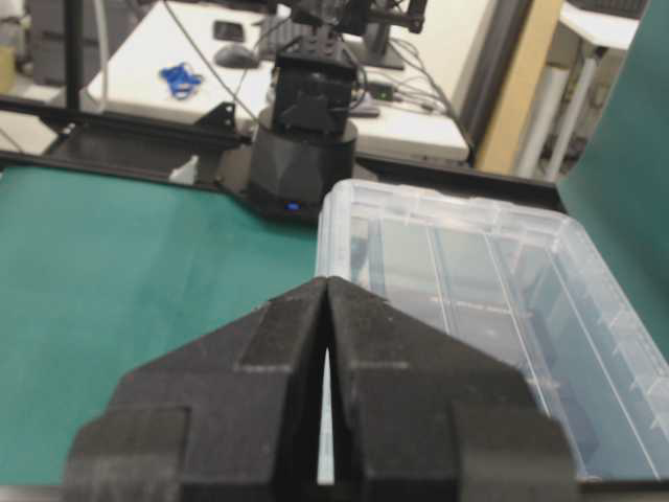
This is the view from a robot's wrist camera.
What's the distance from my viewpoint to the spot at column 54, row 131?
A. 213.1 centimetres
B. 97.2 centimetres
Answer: B. 97.2 centimetres
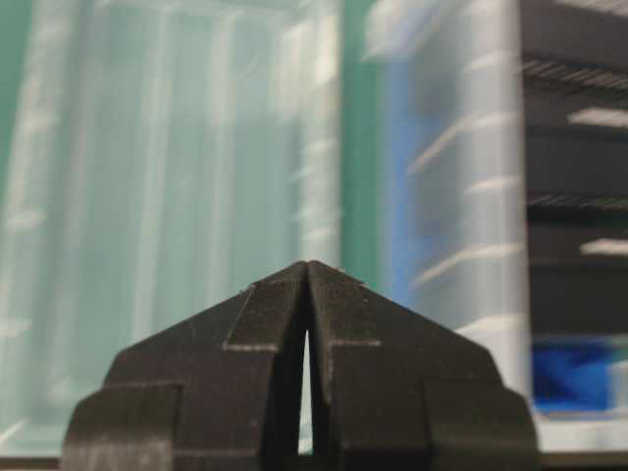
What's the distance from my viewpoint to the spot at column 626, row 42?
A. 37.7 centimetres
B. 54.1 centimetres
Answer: A. 37.7 centimetres
